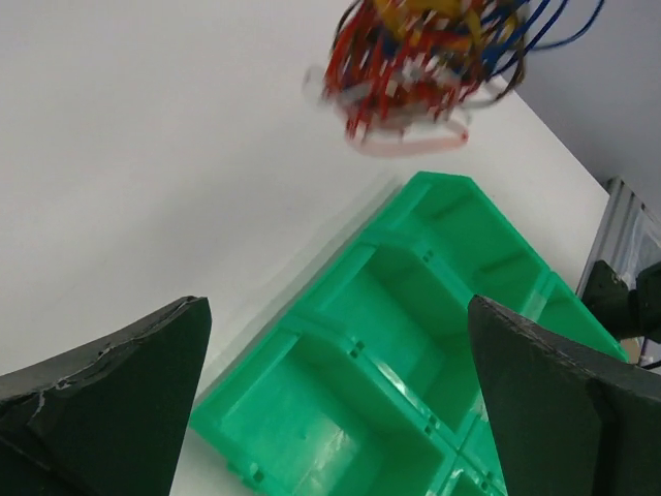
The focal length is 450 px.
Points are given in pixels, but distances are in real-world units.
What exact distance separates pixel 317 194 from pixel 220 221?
0.367ft

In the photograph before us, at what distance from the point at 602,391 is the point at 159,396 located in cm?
9.6

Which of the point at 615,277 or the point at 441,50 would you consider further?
the point at 615,277

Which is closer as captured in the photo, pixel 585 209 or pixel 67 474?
pixel 67 474

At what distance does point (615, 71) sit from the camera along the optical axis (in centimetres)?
66.8

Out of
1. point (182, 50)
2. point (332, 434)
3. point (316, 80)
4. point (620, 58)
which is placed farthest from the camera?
point (620, 58)

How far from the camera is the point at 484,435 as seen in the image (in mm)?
407

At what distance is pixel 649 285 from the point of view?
0.537 meters

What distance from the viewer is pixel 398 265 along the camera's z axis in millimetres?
441

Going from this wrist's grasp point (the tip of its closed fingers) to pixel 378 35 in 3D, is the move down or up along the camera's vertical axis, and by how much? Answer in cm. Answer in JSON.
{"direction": "up", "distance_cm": 8.7}

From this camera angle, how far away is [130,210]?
1.284 ft

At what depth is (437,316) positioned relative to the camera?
454 millimetres

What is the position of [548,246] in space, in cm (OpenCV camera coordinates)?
(31.2, -0.2, 62.9)

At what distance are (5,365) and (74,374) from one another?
0.996 ft

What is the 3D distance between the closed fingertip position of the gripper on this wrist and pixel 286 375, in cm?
27.0

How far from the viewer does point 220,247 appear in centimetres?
41.5

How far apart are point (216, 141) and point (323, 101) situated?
148 mm

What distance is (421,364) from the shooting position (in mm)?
466

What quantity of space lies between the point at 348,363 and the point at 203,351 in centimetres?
22.3

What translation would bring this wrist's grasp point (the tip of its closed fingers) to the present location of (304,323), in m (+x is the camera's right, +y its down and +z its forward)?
(-0.024, 0.043, 0.220)

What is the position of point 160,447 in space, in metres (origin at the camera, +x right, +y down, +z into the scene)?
(-0.042, 0.050, 0.112)

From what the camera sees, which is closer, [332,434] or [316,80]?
[332,434]

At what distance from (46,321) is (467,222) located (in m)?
0.419

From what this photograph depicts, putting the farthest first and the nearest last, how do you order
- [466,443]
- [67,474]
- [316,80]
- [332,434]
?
[316,80] → [332,434] → [466,443] → [67,474]

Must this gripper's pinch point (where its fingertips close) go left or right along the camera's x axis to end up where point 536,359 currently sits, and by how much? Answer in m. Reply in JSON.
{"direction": "right", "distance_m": 0.042}

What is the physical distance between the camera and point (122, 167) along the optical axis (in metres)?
0.401

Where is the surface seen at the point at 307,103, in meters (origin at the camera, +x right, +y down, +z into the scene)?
(-0.026, -0.166, 0.519)
